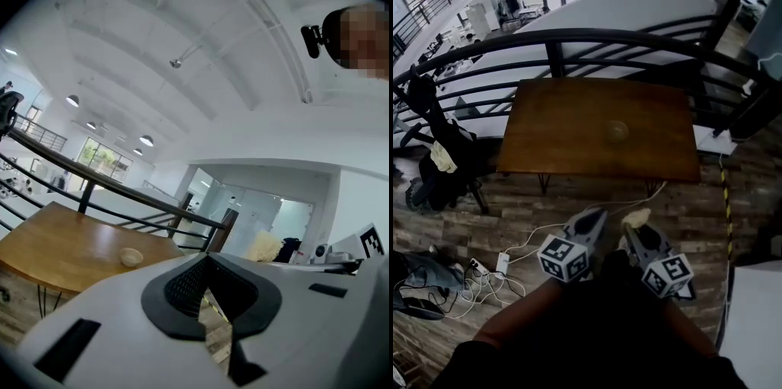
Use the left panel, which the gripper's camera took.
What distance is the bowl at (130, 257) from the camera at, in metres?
0.52 meters.

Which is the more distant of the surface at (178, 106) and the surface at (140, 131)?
The surface at (140, 131).

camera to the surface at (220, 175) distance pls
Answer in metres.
4.51 meters.

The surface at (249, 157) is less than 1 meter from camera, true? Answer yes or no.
No.

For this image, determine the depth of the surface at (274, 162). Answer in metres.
1.45 meters.

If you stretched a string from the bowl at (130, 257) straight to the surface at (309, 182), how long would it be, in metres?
3.88 meters.

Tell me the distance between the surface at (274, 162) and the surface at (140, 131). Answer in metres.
6.55 meters.

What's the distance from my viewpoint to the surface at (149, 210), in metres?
2.47 meters.

